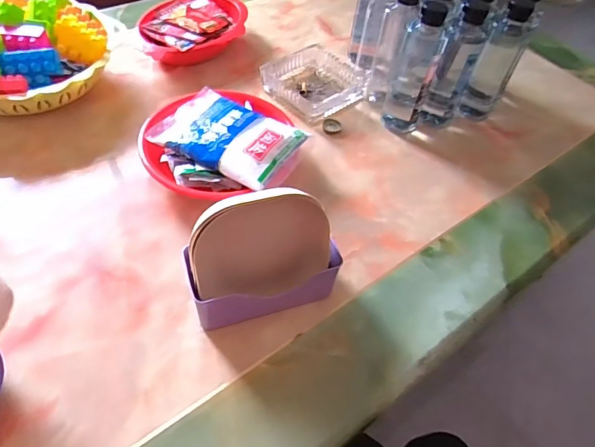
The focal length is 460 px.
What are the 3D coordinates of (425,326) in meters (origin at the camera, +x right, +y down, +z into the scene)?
(0.133, 0.106, 0.477)

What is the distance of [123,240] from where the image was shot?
0.51 m

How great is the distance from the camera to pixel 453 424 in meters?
1.03

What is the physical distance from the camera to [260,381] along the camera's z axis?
16.63 inches

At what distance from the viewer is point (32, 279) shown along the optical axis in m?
0.47

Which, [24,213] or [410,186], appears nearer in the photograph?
[24,213]

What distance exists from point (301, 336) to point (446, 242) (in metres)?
0.21

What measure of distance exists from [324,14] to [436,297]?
587 millimetres

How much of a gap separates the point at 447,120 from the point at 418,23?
0.541 feet

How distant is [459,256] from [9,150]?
0.56 m

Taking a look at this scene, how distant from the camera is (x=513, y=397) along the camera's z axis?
1.06 meters

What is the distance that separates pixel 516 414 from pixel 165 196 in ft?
3.19

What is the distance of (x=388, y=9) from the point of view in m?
0.60

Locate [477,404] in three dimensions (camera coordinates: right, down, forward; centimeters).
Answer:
(39.0, 39.1, 100.5)

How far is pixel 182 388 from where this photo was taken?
41.6cm

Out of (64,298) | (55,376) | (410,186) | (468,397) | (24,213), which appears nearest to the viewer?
(55,376)

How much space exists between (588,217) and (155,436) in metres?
0.57

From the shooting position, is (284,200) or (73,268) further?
(73,268)

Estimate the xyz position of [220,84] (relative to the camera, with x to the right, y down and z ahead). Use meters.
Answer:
(-0.118, -0.214, 0.697)

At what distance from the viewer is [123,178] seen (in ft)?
1.86

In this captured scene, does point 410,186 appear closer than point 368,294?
No

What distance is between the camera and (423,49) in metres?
0.59

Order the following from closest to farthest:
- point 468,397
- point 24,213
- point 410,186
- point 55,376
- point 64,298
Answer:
point 55,376, point 64,298, point 24,213, point 410,186, point 468,397
